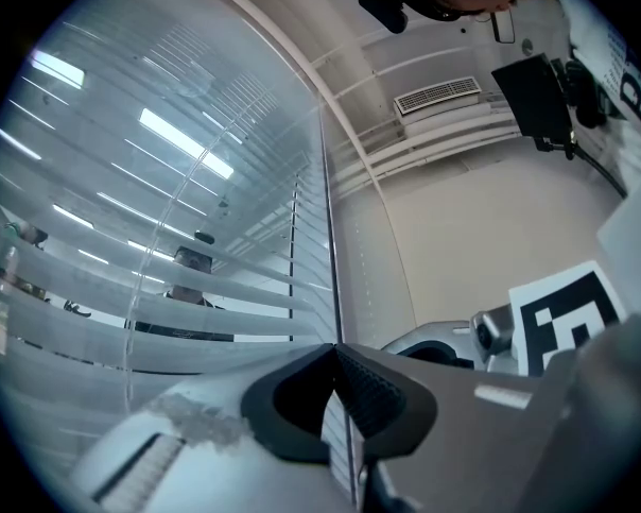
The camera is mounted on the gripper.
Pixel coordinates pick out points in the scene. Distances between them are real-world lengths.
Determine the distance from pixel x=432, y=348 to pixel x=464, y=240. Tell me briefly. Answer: Between pixel x=432, y=348 and pixel x=464, y=240, the distance is 1838 mm.
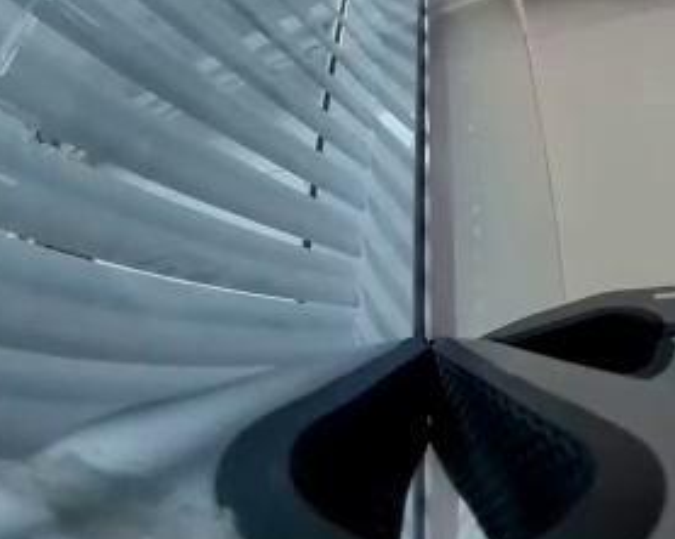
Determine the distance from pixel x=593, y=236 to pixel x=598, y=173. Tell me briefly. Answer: Between pixel x=593, y=236 and pixel x=598, y=173, the distance is 307 mm.
